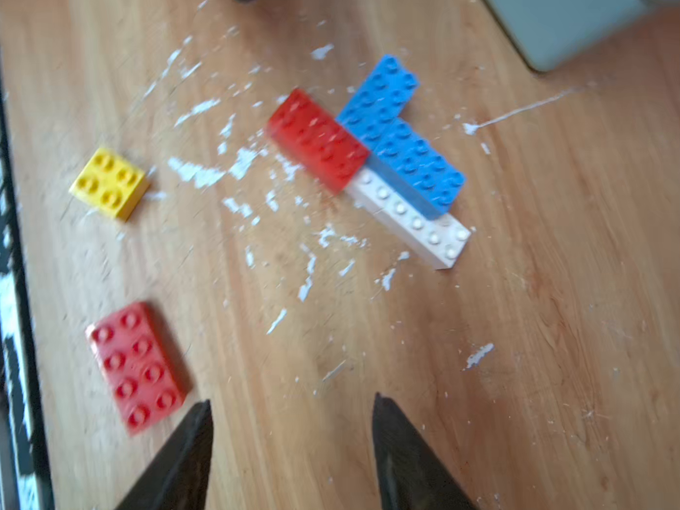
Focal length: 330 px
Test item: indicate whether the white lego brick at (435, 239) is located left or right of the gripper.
Right

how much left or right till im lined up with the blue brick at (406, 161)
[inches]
3.0 inches to the right

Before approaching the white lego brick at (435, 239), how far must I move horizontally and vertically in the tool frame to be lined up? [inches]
4.0 inches to the right, 1.0 inches down

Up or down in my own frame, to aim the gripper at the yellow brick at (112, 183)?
Up

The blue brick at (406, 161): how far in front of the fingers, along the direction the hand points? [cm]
16.5 centimeters

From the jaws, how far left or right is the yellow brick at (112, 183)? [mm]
115 millimeters to the left

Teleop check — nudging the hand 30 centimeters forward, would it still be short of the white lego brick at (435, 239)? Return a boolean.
False

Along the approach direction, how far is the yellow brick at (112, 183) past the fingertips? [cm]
13.3 centimeters

